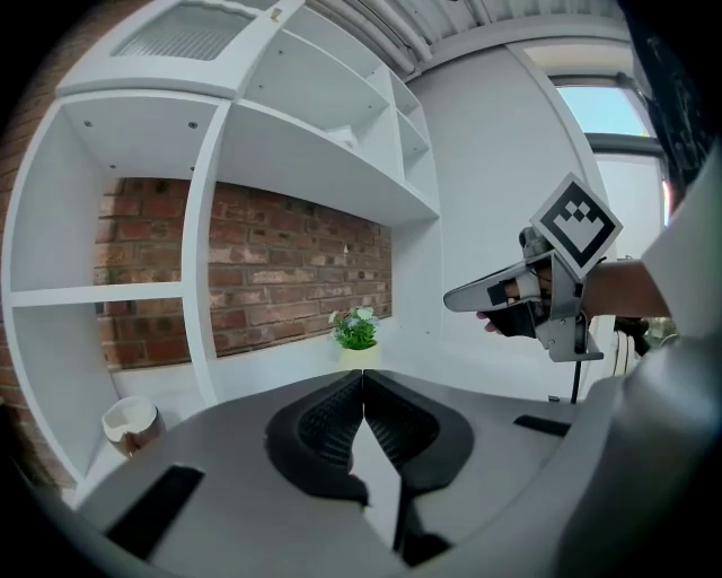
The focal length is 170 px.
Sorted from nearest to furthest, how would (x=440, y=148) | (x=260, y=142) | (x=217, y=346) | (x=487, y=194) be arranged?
1. (x=260, y=142)
2. (x=217, y=346)
3. (x=487, y=194)
4. (x=440, y=148)

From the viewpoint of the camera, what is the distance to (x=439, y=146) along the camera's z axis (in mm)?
574

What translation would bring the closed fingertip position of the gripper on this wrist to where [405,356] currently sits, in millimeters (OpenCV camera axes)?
(139, 172, 429)

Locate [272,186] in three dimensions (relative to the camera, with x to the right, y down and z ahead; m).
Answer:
(-0.232, -0.266, 0.376)

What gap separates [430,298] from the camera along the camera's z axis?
67.6 centimetres

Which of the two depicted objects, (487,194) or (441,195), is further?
(441,195)

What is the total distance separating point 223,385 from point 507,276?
1.784 feet

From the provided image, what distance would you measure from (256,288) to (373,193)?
0.436 meters

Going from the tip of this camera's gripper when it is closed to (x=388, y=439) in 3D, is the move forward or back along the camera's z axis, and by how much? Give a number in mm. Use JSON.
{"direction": "back", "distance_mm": 36}

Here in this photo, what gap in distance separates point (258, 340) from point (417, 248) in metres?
0.681

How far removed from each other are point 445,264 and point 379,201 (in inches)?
13.72

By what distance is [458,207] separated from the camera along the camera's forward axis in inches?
22.35

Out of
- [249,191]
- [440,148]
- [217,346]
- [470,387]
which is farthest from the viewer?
[440,148]

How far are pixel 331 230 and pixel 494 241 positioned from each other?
1.980ft

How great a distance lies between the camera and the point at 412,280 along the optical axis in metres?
0.726

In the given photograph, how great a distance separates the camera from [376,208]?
0.556 metres

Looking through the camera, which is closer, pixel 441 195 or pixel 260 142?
pixel 260 142

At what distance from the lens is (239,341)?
0.414m

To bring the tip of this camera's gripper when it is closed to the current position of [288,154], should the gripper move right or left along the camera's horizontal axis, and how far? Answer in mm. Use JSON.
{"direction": "left", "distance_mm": 149}

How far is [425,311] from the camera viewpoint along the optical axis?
691 millimetres

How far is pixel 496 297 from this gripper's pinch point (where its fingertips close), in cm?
12.5

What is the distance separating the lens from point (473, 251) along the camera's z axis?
55.2 cm

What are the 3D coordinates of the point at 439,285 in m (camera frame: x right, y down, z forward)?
(0.311, -0.015, 0.646)

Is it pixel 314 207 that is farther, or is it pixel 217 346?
pixel 314 207

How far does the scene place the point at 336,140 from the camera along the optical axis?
252 millimetres

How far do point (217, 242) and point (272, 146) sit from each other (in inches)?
11.42

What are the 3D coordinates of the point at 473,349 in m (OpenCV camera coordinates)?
(0.416, 0.226, 0.550)
